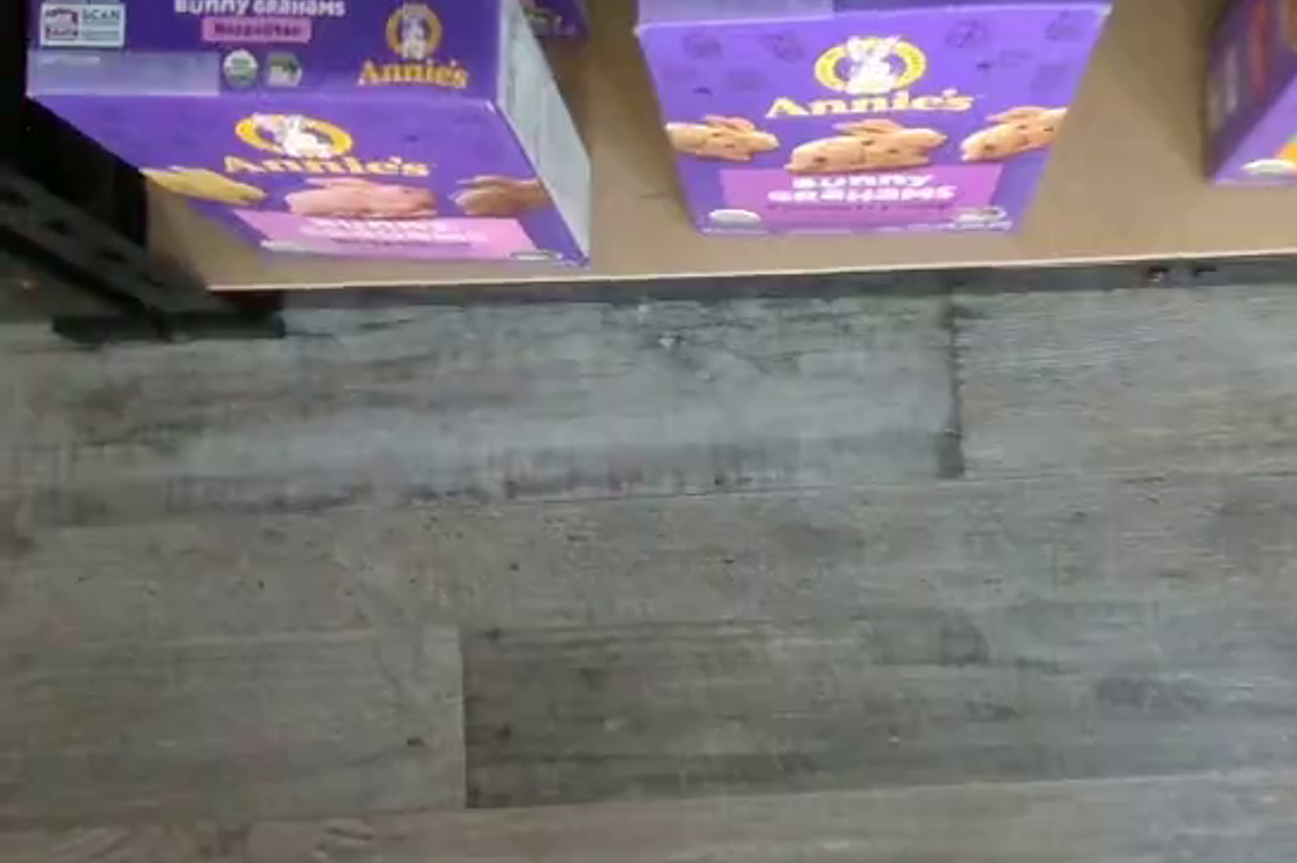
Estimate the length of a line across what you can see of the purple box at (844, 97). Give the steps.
Real size ~ 13.7 cm
Endpoints: (659, 97), (1074, 97)
Size in pixels = 1074 - 659 = 415 px
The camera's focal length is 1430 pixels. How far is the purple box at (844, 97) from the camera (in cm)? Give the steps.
Distance from the camera = focal length * real size / size in pixels = 1430 * 13.7 / 415 = 47.2 cm
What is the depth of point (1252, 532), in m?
0.669
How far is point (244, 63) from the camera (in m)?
0.419
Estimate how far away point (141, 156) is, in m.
0.474
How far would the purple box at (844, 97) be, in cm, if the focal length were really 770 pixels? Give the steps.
Distance from the camera = focal length * real size / size in pixels = 770 * 13.7 / 415 = 25.4 cm
